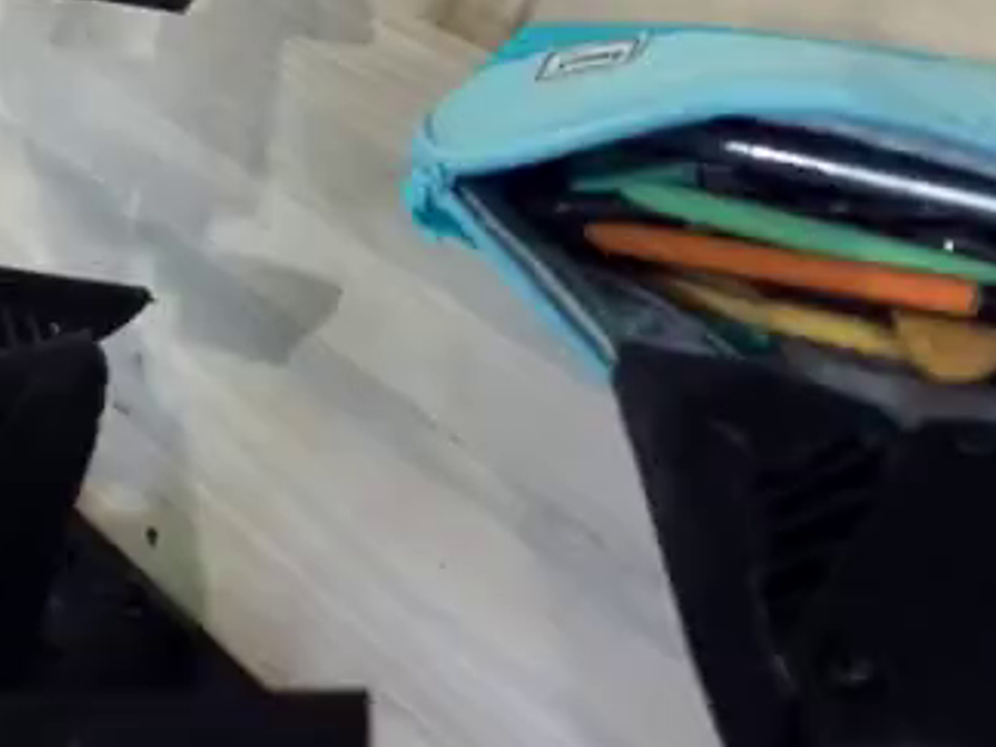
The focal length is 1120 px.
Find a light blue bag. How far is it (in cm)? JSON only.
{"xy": [588, 84], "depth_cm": 34.3}
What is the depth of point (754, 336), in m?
0.356
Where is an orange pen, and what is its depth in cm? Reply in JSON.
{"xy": [902, 287], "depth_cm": 30.6}
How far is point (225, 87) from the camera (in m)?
0.503
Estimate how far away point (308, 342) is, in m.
0.480
